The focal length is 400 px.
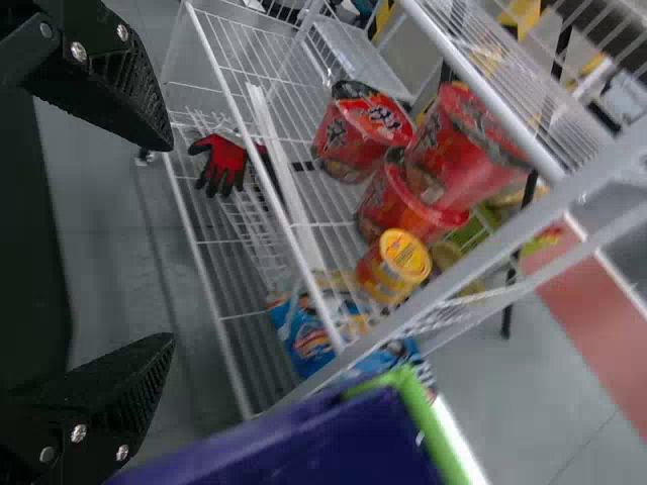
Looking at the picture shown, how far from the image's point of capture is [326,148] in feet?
1.98

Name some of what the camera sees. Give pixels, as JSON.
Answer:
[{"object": "crate", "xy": [324, 445]}]

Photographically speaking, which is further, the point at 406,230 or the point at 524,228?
the point at 406,230

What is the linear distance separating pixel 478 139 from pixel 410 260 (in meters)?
0.16

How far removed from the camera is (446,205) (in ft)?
1.63

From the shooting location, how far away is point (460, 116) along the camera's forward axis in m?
0.44

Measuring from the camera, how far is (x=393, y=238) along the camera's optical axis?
500 millimetres

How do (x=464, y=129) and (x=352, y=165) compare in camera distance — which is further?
(x=352, y=165)

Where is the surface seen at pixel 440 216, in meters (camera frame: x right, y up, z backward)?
(0.141, 0.030, -0.502)

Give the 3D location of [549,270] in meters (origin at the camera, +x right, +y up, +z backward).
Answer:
(0.273, -0.037, -0.488)

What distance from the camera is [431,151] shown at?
1.525 feet

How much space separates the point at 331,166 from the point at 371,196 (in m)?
0.10

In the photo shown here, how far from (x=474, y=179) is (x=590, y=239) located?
0.487 ft

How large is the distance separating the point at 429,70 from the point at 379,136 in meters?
1.48

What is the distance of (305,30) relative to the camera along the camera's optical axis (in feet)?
2.80

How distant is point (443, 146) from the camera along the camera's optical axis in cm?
45.0

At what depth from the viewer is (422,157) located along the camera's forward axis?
47.8 cm
